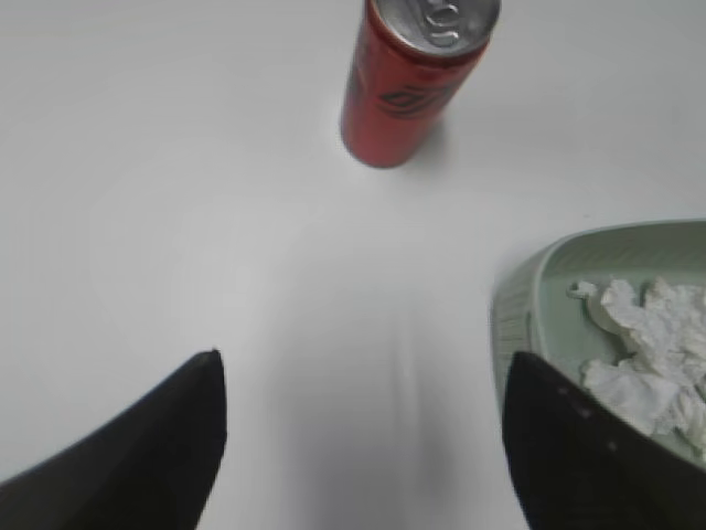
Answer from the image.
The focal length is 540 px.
Point <329, 390> is more remote from the camera than point <570, 481> by 237 mm.
Seen from the camera, of point <654, 70> and point <180, 396> the further one is point <654, 70>.
The depth at the waste paper seen at <651, 352> is 359 mm.
The camera sees point <389, 506> at a depth of 317 mm.
Point <376, 281> lies at roughly 339 mm from the camera.
